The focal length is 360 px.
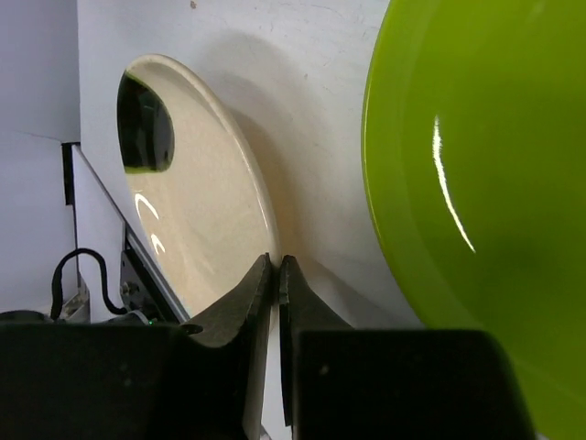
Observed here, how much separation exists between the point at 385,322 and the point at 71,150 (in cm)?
51.5

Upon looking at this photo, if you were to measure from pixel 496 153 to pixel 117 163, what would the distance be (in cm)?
35.0

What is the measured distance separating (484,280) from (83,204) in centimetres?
51.2

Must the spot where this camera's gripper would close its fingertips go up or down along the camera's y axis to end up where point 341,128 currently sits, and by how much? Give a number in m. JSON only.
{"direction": "up", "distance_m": 0.055}

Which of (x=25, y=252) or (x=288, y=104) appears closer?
(x=288, y=104)

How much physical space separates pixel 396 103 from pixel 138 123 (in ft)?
0.515

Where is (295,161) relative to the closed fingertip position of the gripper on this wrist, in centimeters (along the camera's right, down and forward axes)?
(0.7, -4.6, 1.5)

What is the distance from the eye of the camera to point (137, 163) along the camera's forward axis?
223mm

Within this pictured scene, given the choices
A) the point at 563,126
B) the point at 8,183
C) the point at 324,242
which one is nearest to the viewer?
the point at 563,126

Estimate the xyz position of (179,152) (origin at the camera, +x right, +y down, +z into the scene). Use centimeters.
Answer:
(-6.3, -4.1, 20.0)

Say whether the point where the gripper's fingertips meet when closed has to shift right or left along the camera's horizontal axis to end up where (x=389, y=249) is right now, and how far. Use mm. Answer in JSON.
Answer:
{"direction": "right", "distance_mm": 36}

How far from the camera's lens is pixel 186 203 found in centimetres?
21.4

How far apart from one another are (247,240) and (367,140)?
0.086 m

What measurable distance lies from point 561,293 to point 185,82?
0.152 meters

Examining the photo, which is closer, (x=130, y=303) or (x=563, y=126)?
(x=563, y=126)

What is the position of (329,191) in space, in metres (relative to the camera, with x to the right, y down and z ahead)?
(0.015, -0.015, 0.152)

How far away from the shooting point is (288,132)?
0.165 meters

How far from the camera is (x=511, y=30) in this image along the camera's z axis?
0.287ft

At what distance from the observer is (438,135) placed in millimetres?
103

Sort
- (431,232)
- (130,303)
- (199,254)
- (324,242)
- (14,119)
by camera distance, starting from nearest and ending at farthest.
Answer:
(431,232), (324,242), (199,254), (130,303), (14,119)

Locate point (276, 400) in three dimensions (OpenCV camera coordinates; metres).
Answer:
(-0.003, 0.030, 0.061)

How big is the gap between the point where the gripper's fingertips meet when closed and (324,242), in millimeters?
24

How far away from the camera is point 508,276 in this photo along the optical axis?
0.319 feet

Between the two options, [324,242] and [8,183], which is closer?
[324,242]

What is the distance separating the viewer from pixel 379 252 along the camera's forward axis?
0.137 meters

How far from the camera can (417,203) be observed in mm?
108

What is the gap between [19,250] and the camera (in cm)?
52.1
